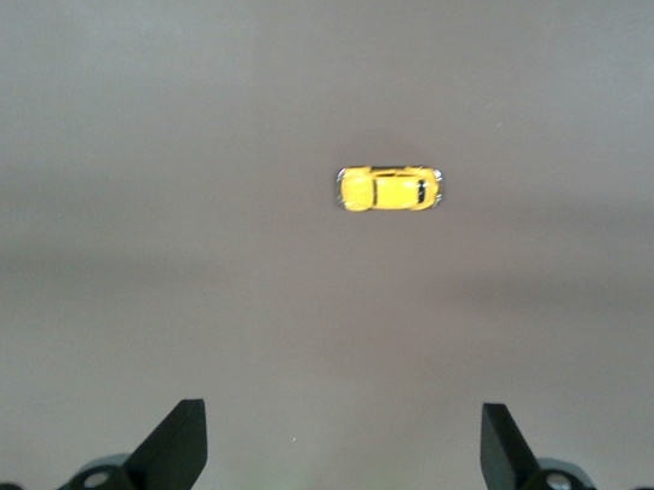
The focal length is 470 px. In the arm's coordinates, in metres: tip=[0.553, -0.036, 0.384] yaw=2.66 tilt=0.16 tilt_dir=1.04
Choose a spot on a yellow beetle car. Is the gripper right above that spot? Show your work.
Yellow beetle car: at (366, 186)
Going straight down, the gripper lands at: (366, 206)
Gap right in the picture ~ 0.000 m
Gap up in the picture ~ 0.022 m
Picture right, in the arm's axes = (cos(yaw), sin(yaw)) = (cos(2.66), sin(2.66)) = (-0.886, 0.463)
Picture up, in the arm's axes = (-sin(yaw), cos(yaw)) = (-0.463, -0.886)
Move = gap right * picture right + gap up * picture up = 0.000 * (-0.886, 0.463) + 0.022 * (-0.463, -0.886) = (-0.010, -0.019) m
Target = tip + move = (0.553, -0.036) + (-0.010, -0.019) = (0.543, -0.055) m
Length of the move = sqrt((-0.010)**2 + (-0.019)**2) = 0.021 m
Lined up (within 0.02 m)? 0.021 >= 0.02, so no
